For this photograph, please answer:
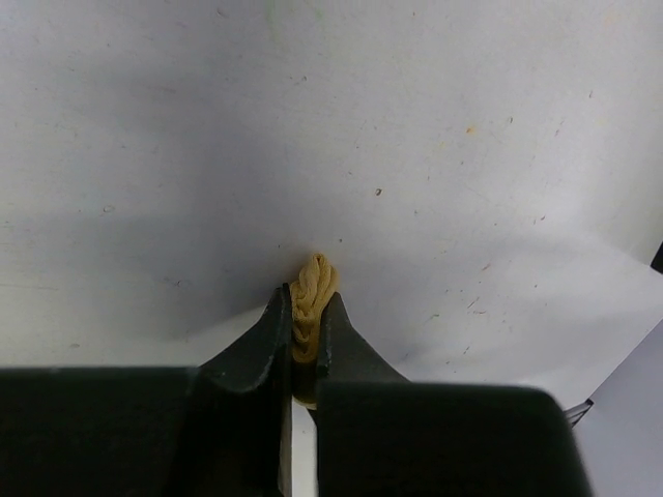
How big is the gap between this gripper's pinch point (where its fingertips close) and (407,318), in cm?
7.9

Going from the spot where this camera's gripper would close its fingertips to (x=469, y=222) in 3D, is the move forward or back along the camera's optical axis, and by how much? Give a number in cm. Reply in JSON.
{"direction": "forward", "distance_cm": 3.9}

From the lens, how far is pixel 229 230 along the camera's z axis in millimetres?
127

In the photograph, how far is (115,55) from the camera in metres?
0.086

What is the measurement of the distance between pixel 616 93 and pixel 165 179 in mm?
203

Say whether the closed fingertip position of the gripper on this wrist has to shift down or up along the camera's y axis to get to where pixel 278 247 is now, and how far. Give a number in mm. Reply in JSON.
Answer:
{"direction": "up", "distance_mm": 19}

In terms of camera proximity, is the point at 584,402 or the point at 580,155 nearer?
the point at 580,155

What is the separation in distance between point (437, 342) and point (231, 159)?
180 millimetres

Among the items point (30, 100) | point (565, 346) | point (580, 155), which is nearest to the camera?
point (30, 100)

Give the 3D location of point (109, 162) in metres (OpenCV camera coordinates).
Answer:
(-0.054, -0.022, 0.098)

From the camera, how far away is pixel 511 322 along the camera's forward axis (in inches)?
11.20

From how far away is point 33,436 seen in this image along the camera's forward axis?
3.1 centimetres

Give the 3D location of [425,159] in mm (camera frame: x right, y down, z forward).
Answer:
(35, -34, 151)

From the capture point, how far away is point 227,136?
0.109 m

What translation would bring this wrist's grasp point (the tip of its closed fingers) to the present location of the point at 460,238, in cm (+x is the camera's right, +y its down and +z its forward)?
(6.8, -2.4, 4.3)

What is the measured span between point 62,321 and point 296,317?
6.8cm

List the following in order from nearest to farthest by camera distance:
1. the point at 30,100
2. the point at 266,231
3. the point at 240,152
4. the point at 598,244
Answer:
the point at 30,100, the point at 240,152, the point at 266,231, the point at 598,244

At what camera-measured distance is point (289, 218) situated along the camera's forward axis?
136 mm

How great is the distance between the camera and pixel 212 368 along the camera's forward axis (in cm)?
7.8

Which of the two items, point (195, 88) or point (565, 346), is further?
point (565, 346)

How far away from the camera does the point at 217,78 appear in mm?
99

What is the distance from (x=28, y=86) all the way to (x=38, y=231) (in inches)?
1.38

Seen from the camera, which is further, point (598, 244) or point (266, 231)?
point (598, 244)

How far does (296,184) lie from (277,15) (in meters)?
0.048

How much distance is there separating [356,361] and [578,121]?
17.1cm

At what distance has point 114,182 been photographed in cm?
10.2

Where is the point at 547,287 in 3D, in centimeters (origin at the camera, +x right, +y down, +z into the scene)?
(15.2, 2.5, 28.1)
